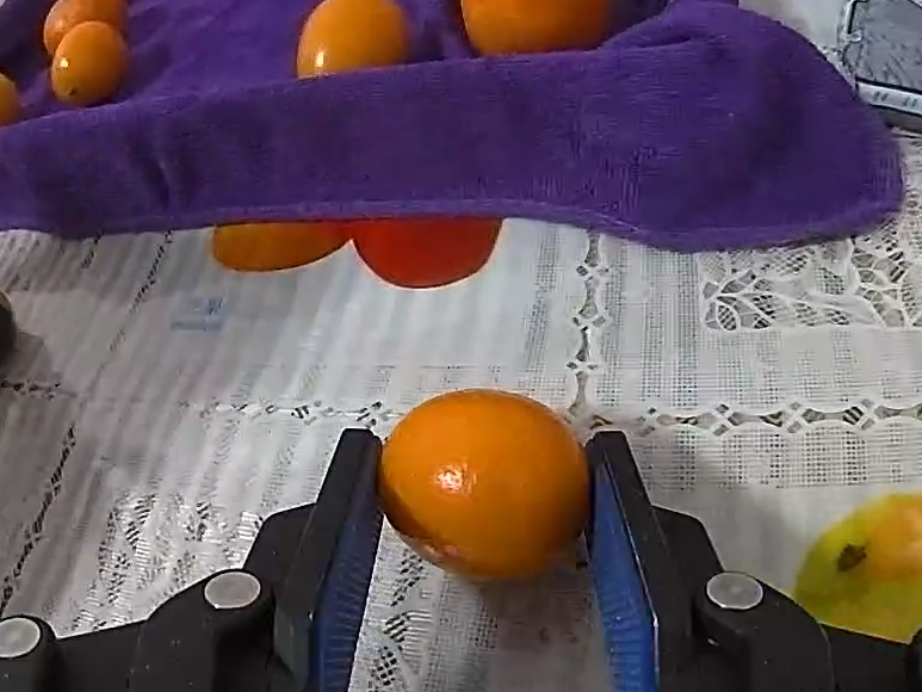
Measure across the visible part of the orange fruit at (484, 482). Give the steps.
Physical size ≈ 2.9 cm
Edges: (484, 389), (484, 581)
Apparent size = 581 − 389 = 192 px
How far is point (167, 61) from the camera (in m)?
0.269
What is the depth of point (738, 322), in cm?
14.3
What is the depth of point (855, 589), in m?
0.103
